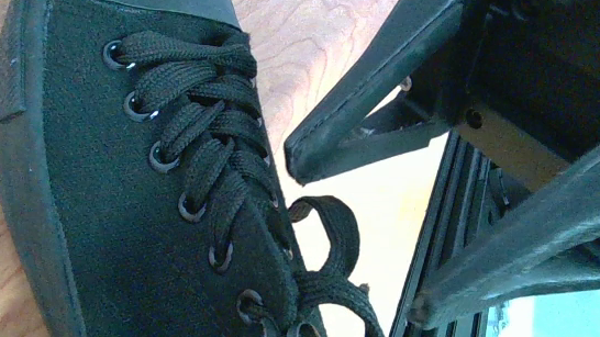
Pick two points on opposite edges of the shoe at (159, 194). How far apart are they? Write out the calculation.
True size ≈ 7.7 cm
Edge pixels: (9, 228), (274, 169)
Size in pixels = √((274 − 9)² + (228 − 169)²) = 271 px
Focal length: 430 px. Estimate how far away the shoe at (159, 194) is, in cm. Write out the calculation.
Depth = focal length × true size ÷ size in pixels = 430 × 7.7 ÷ 271 = 12.2 cm
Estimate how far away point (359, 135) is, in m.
0.125
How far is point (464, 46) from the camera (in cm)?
12.5
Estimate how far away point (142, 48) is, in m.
0.125
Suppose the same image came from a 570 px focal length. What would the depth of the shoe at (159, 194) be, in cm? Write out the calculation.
Depth = focal length × true size ÷ size in pixels = 570 × 7.7 ÷ 271 = 16.2 cm
